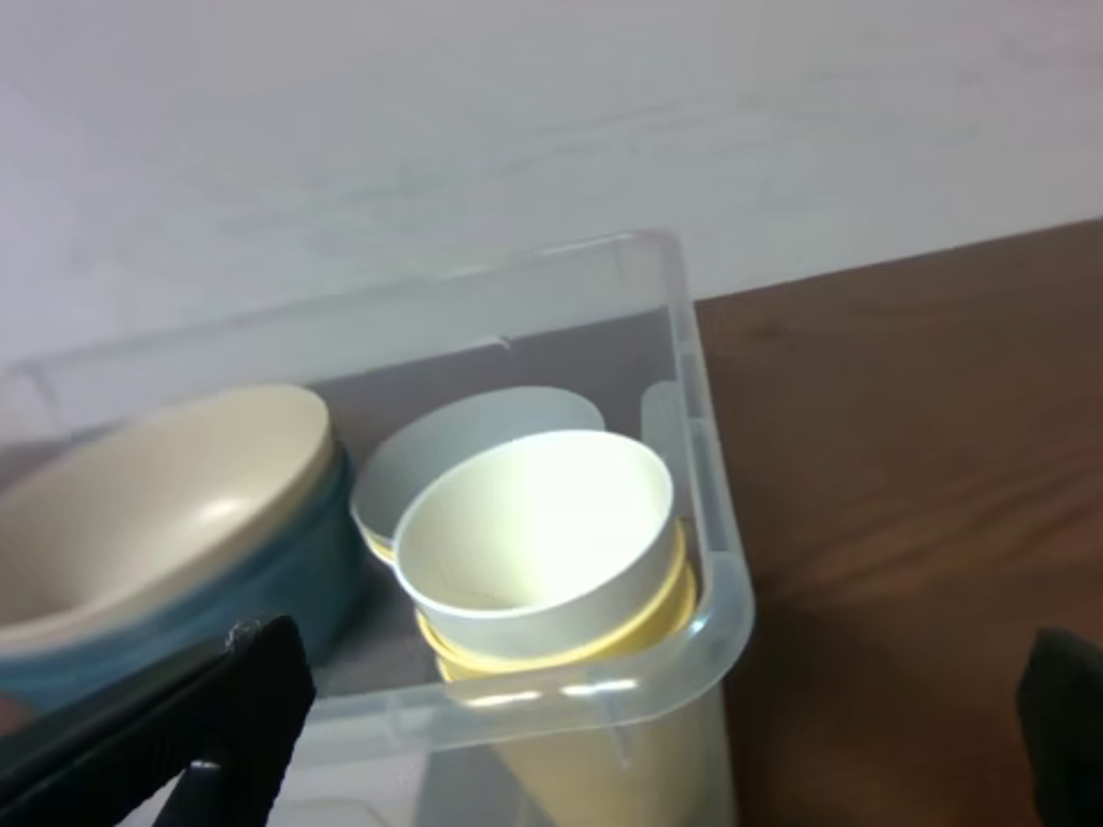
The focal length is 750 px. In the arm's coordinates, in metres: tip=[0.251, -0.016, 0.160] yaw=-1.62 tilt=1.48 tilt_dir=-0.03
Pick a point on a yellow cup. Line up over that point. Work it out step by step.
Yellow cup: at (610, 777)
Spot straight below the gripper: below the picture
Gap right in the picture ≈ -0.033 m
Gap up in the picture ≈ 0.049 m
Picture right, in the arm's axes = (cos(yaw), sin(yaw)) = (cos(-1.62), sin(-1.62)) = (-0.049, -0.999)
Picture up, in the arm's axes = (-sin(yaw), cos(yaw)) = (0.999, -0.049)
Move = gap right × picture right + gap up × picture up = -0.033 × (-0.049, -0.999) + 0.049 × (0.999, -0.049) = (0.051, 0.031) m
New position = tip + move = (0.251, -0.016) + (0.051, 0.031) = (0.302, 0.015) m
Length of the move = √(0.051² + 0.031²) = 0.060 m
Already lined up (within 0.02 m)? 0.060 ≥ 0.02, so no
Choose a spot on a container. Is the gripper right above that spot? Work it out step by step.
Container: at (571, 320)
Spot straight below the gripper: below the picture
Gap right in the picture ≈ -0.063 m
Gap up in the picture ≈ 0.296 m
Picture right, in the arm's axes = (cos(yaw), sin(yaw)) = (cos(-1.62), sin(-1.62)) = (-0.049, -0.999)
Picture up, in the arm's axes = (-sin(yaw), cos(yaw)) = (0.999, -0.049)
Move = gap right × picture right + gap up × picture up = -0.063 × (-0.049, -0.999) + 0.296 × (0.999, -0.049) = (0.299, 0.048) m
New position = tip + move = (0.251, -0.016) + (0.299, 0.048) = (0.550, 0.032) m
Length of the move = √(0.299² + 0.048²) = 0.303 m
Lined up (within 0.02 m)? 0.303 ≥ 0.02, so no
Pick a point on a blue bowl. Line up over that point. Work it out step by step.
Blue bowl: at (299, 577)
Spot straight below the gripper: below the picture
Gap right in the picture ≈ -0.180 m
Gap up in the picture ≈ 0.170 m
Picture right, in the arm's axes = (cos(yaw), sin(yaw)) = (cos(-1.62), sin(-1.62)) = (-0.049, -0.999)
Picture up, in the arm's axes = (-sin(yaw), cos(yaw)) = (0.999, -0.049)
Move = gap right × picture right + gap up × picture up = -0.180 × (-0.049, -0.999) + 0.170 × (0.999, -0.049) = (0.179, 0.171) m
New position = tip + move = (0.251, -0.016) + (0.179, 0.171) = (0.430, 0.155) m
Length of the move = √(0.179² + 0.171²) = 0.248 m
Already lined up (within 0.02 m)? 0.248 ≥ 0.02, so no
